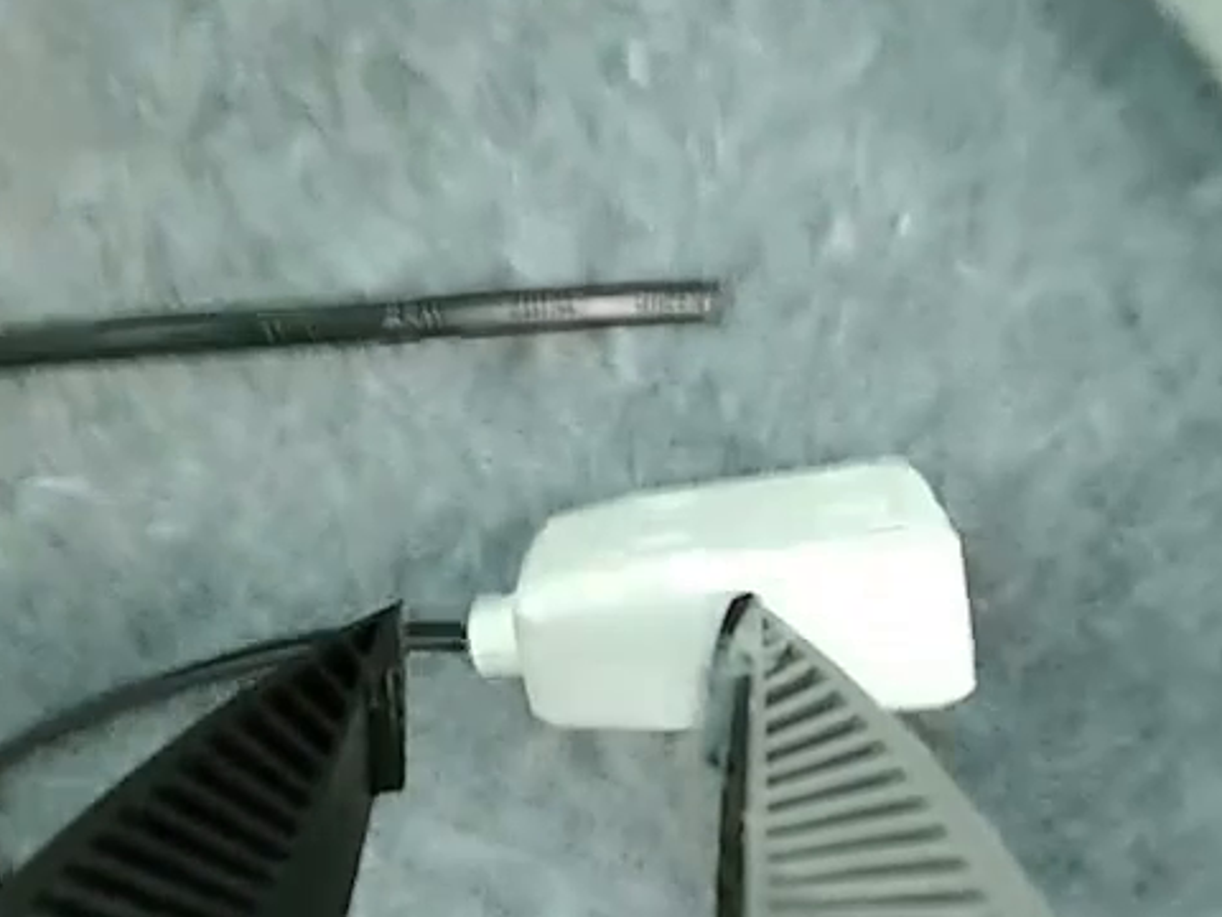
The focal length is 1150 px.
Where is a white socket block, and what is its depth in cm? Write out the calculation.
Location: (609, 617)
Endpoints: (470, 623), (962, 579)
Size in pixels = sqrt((962 - 470)**2 + (623 - 579)**2) = 494 px
Real size ~ 5.9 cm
Distance from the camera = focal length * real size / size in pixels = 1150 * 5.9 / 494 = 13.7 cm
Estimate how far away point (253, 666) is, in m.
0.16
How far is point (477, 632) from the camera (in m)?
0.15
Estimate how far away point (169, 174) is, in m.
0.14
